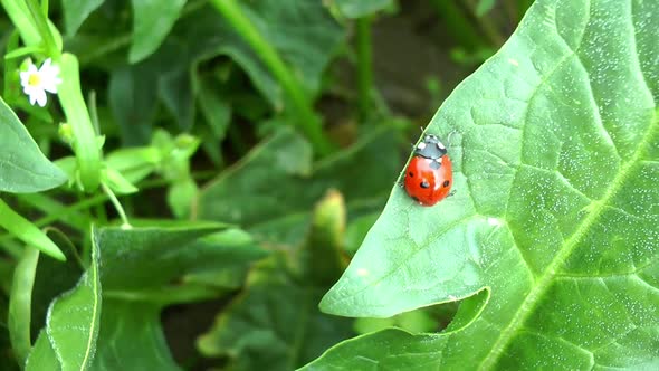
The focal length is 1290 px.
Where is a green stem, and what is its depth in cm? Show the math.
Location: (79, 124)
Edges: (65, 53), (94, 190)
Span in pixels = √((94 − 65)² + (190 − 53)²) = 140 px
Physical span ≈ 1.7 cm
Depth = focal length × physical span ÷ span in pixels = 1290 × 1.7 ÷ 140 = 15.7 cm
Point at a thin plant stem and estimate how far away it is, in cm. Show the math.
Location: (364, 67)
Edges: (363, 17), (365, 121)
Span in pixels = √((365 − 363)² + (121 − 17)²) = 104 px
Physical span ≈ 1.8 cm
Depth = focal length × physical span ÷ span in pixels = 1290 × 1.8 ÷ 104 = 22.3 cm
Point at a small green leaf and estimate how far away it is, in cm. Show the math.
Location: (166, 254)
Edges: (104, 260), (258, 249)
Span in pixels = √((258 − 104)² + (260 − 249)²) = 154 px
Physical span ≈ 2.0 cm
Depth = focal length × physical span ÷ span in pixels = 1290 × 2.0 ÷ 154 = 16.8 cm
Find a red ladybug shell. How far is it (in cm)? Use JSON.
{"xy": [429, 179], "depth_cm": 14.1}
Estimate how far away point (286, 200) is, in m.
0.210
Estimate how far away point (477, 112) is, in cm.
14.4
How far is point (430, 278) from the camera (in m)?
0.144
